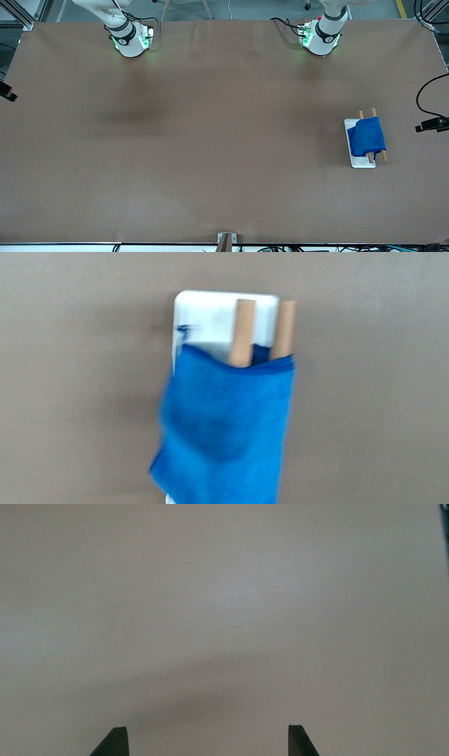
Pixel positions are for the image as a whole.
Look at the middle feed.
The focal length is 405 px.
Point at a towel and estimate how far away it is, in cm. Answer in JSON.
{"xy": [225, 448], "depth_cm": 30.5}
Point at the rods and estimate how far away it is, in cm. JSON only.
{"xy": [242, 332], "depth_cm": 30.1}
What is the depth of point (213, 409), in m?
0.313
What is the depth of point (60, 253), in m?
0.384
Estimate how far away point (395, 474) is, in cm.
48.2
